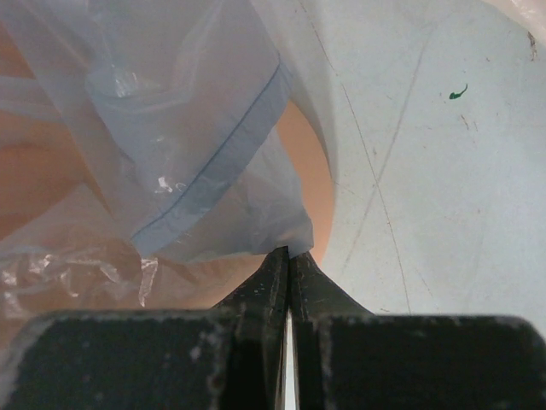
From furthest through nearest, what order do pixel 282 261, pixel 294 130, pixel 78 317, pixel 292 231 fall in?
pixel 294 130 > pixel 292 231 > pixel 282 261 > pixel 78 317

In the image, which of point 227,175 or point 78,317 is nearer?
point 78,317

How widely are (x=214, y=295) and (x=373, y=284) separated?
132 mm

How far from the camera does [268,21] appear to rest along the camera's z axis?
291 millimetres

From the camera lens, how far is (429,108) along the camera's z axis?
0.24 m

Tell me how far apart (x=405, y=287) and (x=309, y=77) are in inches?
6.77

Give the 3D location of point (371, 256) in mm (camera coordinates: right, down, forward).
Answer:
(74, 39, 273)

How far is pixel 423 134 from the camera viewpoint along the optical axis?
0.788 feet

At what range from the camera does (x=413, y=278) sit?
258 millimetres

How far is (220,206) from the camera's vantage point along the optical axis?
157 millimetres

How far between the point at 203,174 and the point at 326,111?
0.15 meters

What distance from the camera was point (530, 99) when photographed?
0.20m

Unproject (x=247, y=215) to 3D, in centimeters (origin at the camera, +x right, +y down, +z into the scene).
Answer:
(-1.0, 0.4, 15.2)

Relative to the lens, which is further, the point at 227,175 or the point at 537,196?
the point at 537,196

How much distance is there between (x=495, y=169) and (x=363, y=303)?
135 millimetres

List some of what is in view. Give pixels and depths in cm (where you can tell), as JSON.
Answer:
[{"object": "bin", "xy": [316, 175], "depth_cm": 27.9}, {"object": "bag", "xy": [182, 128]}, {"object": "scratched worktop", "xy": [506, 189], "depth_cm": 21.8}]

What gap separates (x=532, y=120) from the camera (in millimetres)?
206

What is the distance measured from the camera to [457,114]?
227mm
